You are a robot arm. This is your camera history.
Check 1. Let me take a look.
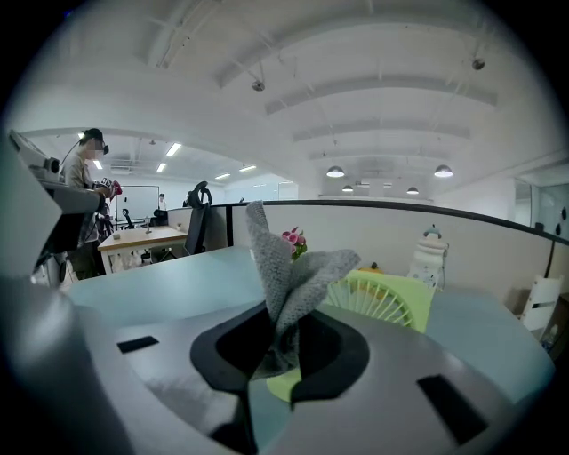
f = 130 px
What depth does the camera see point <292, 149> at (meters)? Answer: approximately 4.02m
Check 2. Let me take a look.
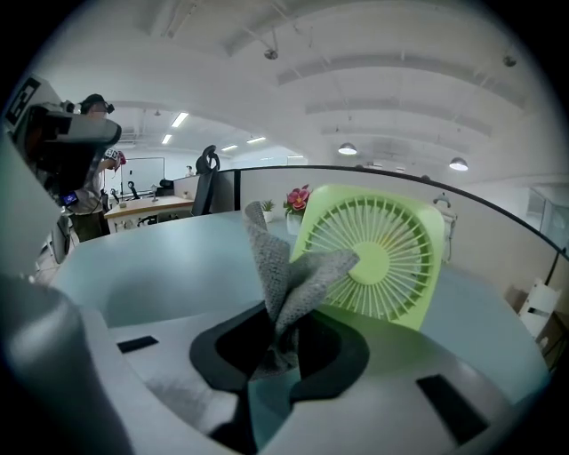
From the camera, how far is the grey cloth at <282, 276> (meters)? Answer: approximately 0.08m
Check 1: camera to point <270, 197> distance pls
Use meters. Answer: approximately 5.62m
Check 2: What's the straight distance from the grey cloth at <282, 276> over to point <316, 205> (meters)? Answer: approximately 0.08m
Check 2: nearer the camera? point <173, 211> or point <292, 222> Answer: point <292, 222>
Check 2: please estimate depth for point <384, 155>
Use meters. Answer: approximately 4.06m
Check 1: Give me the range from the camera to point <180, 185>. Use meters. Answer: approximately 4.54m
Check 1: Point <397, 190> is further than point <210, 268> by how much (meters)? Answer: approximately 3.94m
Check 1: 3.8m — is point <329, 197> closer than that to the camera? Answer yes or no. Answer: no
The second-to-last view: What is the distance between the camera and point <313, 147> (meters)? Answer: approximately 4.29m
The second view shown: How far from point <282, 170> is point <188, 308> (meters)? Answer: approximately 0.60m
